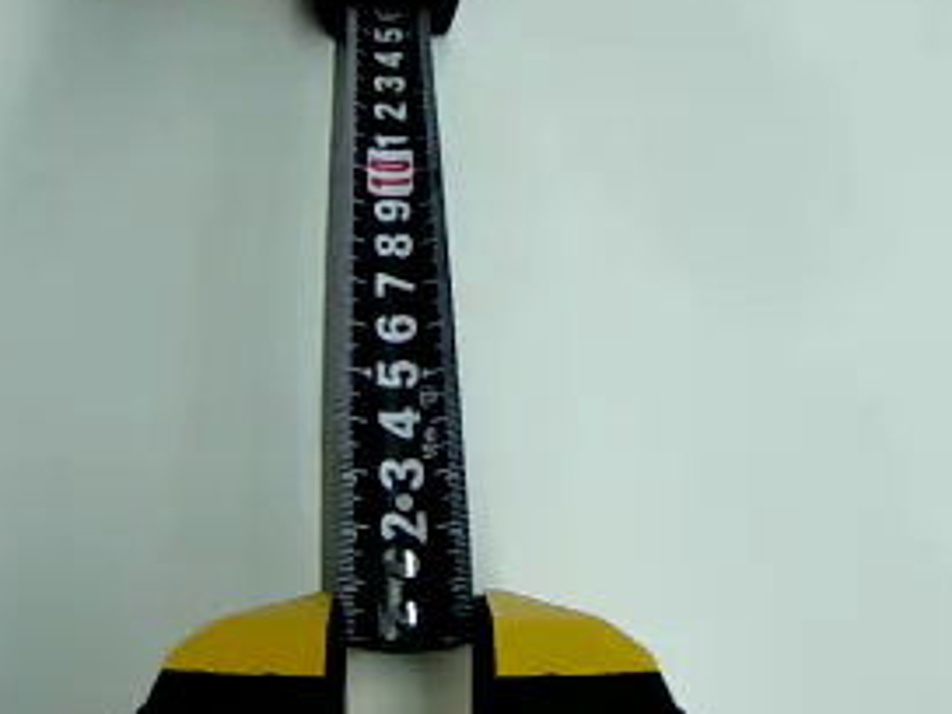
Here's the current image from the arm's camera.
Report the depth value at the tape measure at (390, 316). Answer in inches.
5.8 inches
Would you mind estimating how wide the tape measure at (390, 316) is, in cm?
2.4 centimeters
